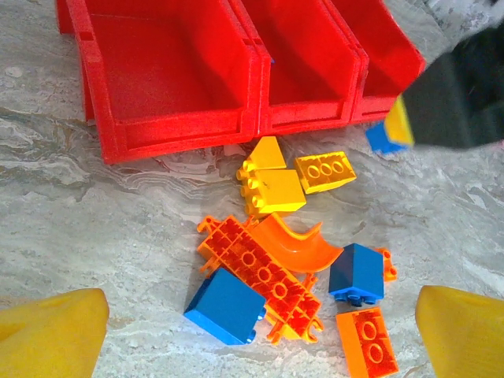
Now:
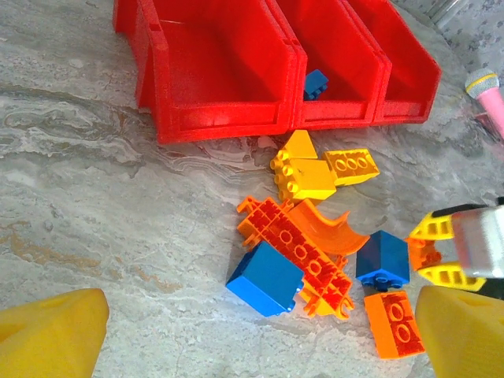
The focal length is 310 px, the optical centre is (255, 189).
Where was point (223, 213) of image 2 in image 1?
[182, 233]
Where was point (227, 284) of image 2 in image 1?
[185, 313]
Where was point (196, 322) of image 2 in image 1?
[149, 358]
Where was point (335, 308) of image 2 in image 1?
[301, 333]
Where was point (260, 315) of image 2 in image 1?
[221, 343]
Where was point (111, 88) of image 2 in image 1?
[55, 99]
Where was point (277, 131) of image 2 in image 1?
[241, 139]
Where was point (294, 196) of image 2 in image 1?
[261, 211]
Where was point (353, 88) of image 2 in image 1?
[328, 85]
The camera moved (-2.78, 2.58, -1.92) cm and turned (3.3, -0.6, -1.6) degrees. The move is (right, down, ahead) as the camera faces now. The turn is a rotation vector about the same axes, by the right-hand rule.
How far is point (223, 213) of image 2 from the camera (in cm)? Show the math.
In image 1: (182, 233)
Lens distortion: small
Without the rotation = (182, 233) rotated by (-3.3, 0.6, 1.6) degrees = (183, 249)
Parallax in x = 183 - 223 = -40 px
Pixels from centre = 183 - 255 = -72 px
Depth = (focal length * move right - pixels from centre * move ahead) / parallax = (310 * (-2.78) - (-72) * (-1.92)) / (-40) = (-861.8 - 138.24) / (-40) = -1000.04 / (-40) = 25.0 cm
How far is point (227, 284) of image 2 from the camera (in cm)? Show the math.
In image 1: (185, 313)
Lens distortion: small
Without the rotation = (185, 313) rotated by (-3.3, 0.6, 1.6) degrees = (183, 332)
Parallax in y = 332 - 284 = 48 px
Pixels from centre = 332 - 189 = 143 px
Depth = (focal length * move down - pixels from centre * move ahead) / parallax = (310 * 2.58 - 143 * (-1.92)) / 48 = (799.8 - (-274.56)) / 48 = 1074.36 / 48 = 22.4 cm
